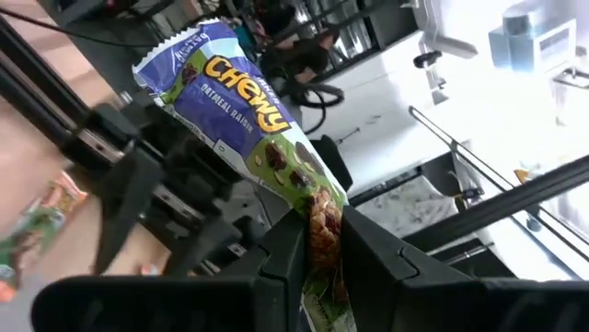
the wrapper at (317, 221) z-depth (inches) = 3.7
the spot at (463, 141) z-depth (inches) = 150.1
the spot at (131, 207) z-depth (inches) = 8.0
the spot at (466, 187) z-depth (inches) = 154.9
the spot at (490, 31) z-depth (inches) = 100.6
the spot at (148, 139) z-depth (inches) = 9.3
